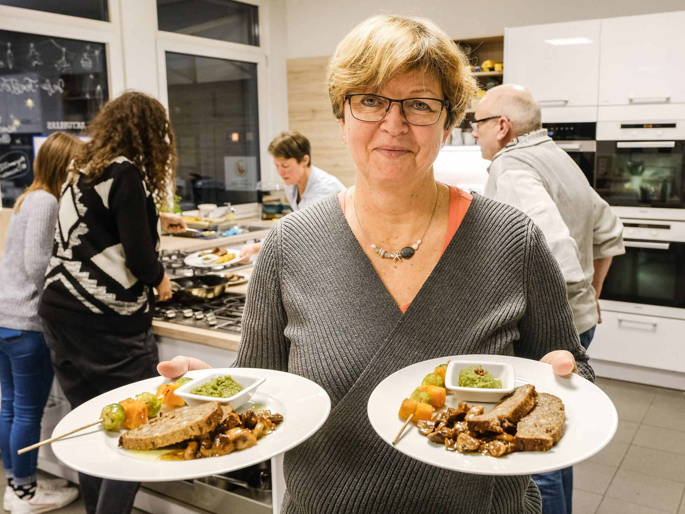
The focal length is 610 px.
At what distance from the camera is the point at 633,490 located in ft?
8.85

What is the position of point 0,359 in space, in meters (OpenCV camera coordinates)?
(-1.47, 0.44, 2.65)

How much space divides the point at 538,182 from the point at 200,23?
12.6 feet

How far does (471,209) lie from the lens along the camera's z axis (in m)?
1.11

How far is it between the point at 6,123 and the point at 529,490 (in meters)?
3.64

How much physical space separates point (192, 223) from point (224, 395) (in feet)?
11.1

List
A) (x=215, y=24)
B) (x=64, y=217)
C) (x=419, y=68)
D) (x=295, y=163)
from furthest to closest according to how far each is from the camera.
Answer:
(x=215, y=24)
(x=295, y=163)
(x=64, y=217)
(x=419, y=68)

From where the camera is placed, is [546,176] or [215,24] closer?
[546,176]

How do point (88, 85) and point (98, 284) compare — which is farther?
point (88, 85)

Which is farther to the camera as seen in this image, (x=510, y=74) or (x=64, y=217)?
(x=510, y=74)

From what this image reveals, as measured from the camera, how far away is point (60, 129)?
159 inches

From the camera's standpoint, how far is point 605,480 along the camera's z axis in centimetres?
280

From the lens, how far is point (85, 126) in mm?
4264

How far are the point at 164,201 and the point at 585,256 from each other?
1608mm

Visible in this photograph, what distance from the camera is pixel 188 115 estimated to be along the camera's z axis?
5092mm

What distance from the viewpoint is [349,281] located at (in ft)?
3.56

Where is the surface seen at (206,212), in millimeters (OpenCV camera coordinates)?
(-995, -324, 4485)

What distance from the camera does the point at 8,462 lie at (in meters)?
2.67

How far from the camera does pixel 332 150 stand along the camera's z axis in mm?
5571

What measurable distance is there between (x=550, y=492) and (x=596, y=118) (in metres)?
2.76

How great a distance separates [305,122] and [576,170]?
3.76 m

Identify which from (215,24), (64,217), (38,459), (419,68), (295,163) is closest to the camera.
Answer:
(419,68)

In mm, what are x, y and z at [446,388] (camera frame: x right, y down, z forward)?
(163, 205, 954)
